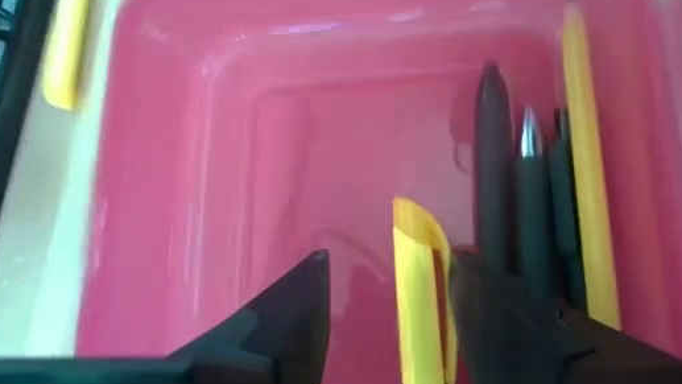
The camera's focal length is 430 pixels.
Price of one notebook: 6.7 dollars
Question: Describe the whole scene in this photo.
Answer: A gripper with dark fingers reaches down into a pink tray, close to a curved yellow piece. Several dark pen-like items and a long yellow strip lie along the tray's right side. Another yellow object rests on a pale surface outside the tray at the upper left.

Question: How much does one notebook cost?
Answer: One notebook costs 6.7 dollars.

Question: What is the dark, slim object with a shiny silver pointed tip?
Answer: A pen

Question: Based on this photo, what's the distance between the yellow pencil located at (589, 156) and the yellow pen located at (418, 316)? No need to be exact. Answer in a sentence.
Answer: Going straight from the yellow pencil located at (589, 156) to the yellow pen located at (418, 316) covers 62 mm.

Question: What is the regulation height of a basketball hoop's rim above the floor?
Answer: 10 feet (about 3.05 m)

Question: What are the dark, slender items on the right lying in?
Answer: A pink tray

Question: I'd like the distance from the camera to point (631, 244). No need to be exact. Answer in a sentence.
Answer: From where the picture was taken, point (631, 244) is about 112 mm away.

